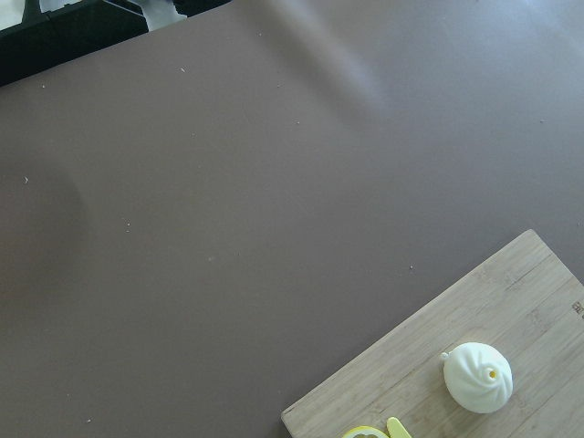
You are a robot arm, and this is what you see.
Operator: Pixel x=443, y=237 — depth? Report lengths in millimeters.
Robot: 465 millimeters
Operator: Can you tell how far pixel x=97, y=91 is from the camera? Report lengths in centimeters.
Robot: 49.9 centimeters
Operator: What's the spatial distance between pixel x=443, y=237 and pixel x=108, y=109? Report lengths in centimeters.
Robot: 40.7 centimeters
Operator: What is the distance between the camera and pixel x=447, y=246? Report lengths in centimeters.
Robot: 46.1 centimeters
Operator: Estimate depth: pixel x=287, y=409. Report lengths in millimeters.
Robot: 371 millimeters
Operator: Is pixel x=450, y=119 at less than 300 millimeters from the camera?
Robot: no
